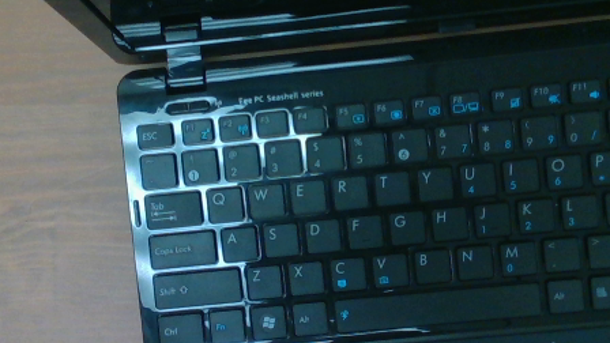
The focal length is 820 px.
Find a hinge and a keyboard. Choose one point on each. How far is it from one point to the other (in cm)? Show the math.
Hinge: at (185, 70), depth ≈ 35.0 cm
Keyboard: at (460, 192), depth ≈ 34.1 cm
Difference across the image ≈ 12.6 cm
Depth difference = 35.0 - 34.1 = 0.9 cm
Distance = √(difference across the image² + depth difference²) = √(12.6² + 0.9²) = 12.6 cm
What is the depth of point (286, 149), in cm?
34.5
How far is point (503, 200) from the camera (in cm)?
34.0
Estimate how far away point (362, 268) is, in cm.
33.9
